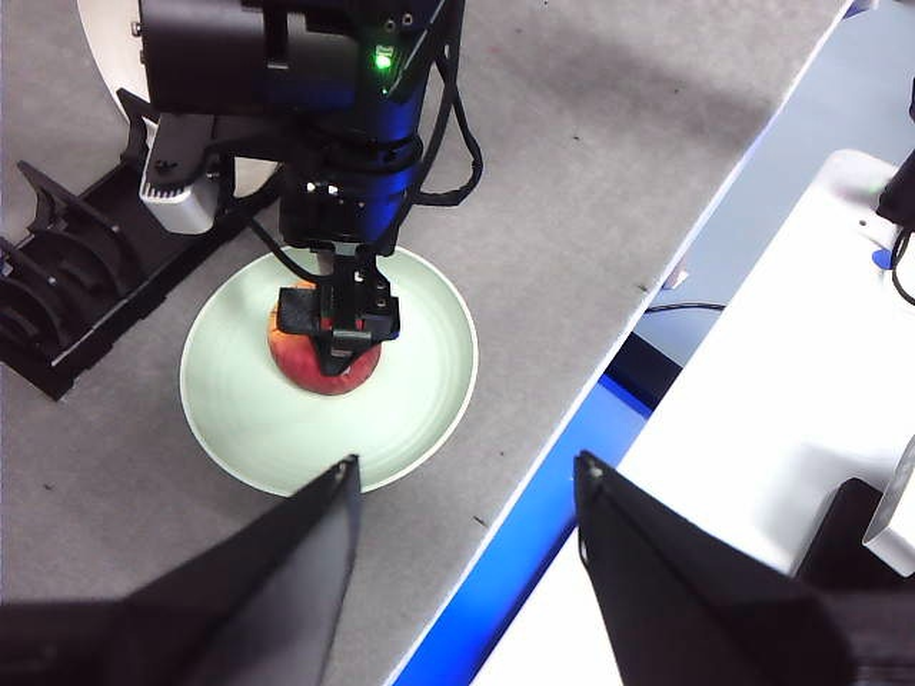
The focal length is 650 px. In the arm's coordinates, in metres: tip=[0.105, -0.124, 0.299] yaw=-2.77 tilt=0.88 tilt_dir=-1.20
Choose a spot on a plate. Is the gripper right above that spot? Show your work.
Plate: pixel (413, 399)
Where the gripper would land: (476, 646)
Offset right in the image: about -0.041 m
Offset up in the image: about 0.154 m
Image right, in the arm's axes = (cos(yaw), sin(yaw)) = (cos(-2.77), sin(-2.77)) = (-0.932, -0.363)
Image up, in the arm's axes = (-sin(yaw), cos(yaw)) = (0.363, -0.932)
Move = offset right * image right + offset up * image up = -0.041 * (-0.932, -0.363) + 0.154 * (0.363, -0.932) = (0.094, -0.129) m
New position = tip + move = (0.105, -0.124) + (0.094, -0.129) = (0.199, -0.253) m
Length of the move = sqrt(0.094^2 + (-0.129)^2) = 0.160 m
Lined up (within 0.02 m)? 0.160 >= 0.02, so no
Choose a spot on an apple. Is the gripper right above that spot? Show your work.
Apple: pixel (320, 376)
Where the gripper would land: (476, 646)
Offset right in the image: about -0.095 m
Offset up in the image: about 0.148 m
Image right, in the arm's axes = (cos(yaw), sin(yaw)) = (cos(-2.77), sin(-2.77)) = (-0.932, -0.363)
Image up, in the arm's axes = (-sin(yaw), cos(yaw)) = (0.363, -0.932)
Move = offset right * image right + offset up * image up = -0.095 * (-0.932, -0.363) + 0.148 * (0.363, -0.932) = (0.142, -0.103) m
New position = tip + move = (0.105, -0.124) + (0.142, -0.103) = (0.247, -0.227) m
Length of the move = sqrt(0.142^2 + (-0.103)^2) = 0.175 m
Lined up (within 0.02 m)? 0.175 >= 0.02, so no
